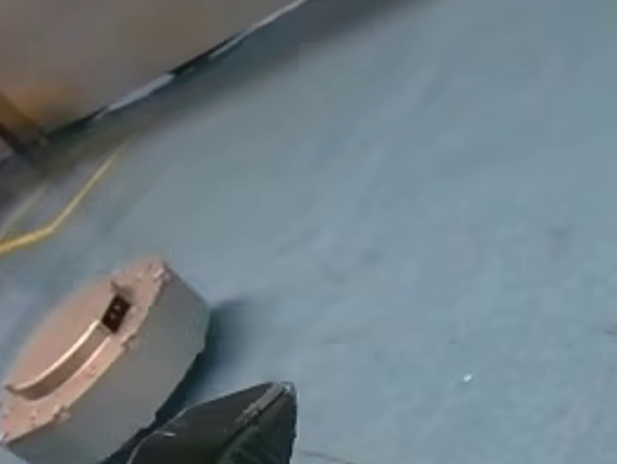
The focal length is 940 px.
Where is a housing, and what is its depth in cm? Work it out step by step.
Pixel: (104, 363)
Opposite edges: (20, 455), (183, 278)
Apparent size = √((183 - 20)² + (455 - 278)²) = 241 px
Actual size ≈ 8.7 cm
Distance from the camera = focal length · actual size / apparent size = 940 · 8.7 / 241 = 33.9 cm
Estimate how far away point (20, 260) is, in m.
0.708
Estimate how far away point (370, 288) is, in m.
0.328
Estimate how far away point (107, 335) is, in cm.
34.1
